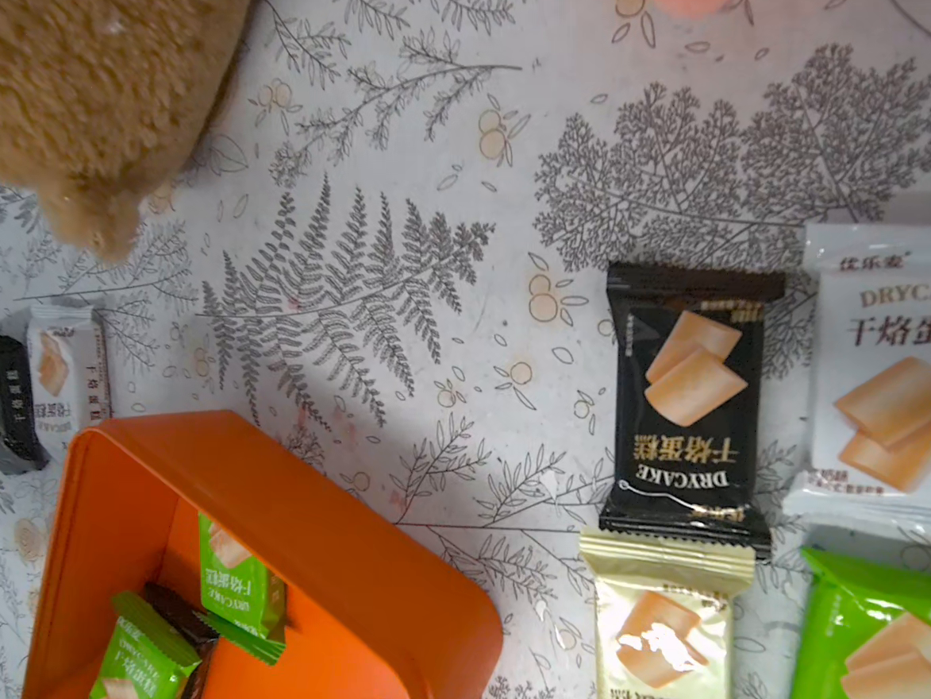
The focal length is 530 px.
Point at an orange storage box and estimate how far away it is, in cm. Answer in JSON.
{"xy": [395, 635], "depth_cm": 17.3}
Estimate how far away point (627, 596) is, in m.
0.174
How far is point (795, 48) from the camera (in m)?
0.158
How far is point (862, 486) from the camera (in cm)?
14.9
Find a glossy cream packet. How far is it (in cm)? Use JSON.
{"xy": [665, 585], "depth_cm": 16.8}
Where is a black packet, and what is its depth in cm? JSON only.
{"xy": [686, 469], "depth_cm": 16.6}
